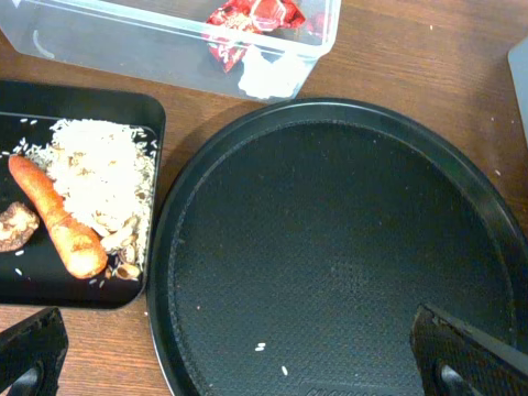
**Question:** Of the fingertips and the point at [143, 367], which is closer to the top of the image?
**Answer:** the fingertips

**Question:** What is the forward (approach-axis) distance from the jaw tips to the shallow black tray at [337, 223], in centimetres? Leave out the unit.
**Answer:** 22.7

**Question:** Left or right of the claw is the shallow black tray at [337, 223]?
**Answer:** right

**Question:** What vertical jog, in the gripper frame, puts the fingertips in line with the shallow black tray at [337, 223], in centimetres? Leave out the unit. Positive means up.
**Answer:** -10.0

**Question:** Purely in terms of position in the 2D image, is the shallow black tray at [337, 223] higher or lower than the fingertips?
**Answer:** higher

